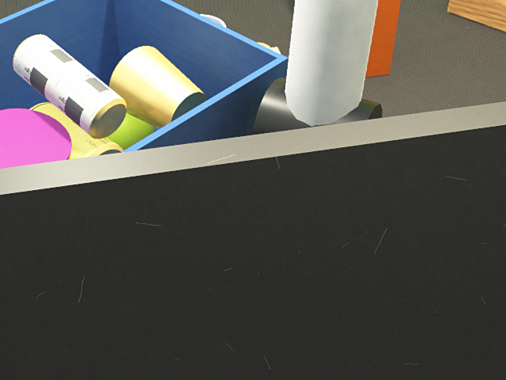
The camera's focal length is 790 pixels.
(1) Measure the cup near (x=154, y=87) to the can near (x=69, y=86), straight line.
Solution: 3.7 in
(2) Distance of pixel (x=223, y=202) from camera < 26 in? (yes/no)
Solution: Yes
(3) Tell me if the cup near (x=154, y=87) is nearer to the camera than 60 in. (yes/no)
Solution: Yes
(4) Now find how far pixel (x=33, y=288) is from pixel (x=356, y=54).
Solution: 16.5 in
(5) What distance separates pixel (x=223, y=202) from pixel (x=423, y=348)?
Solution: 8.7 in
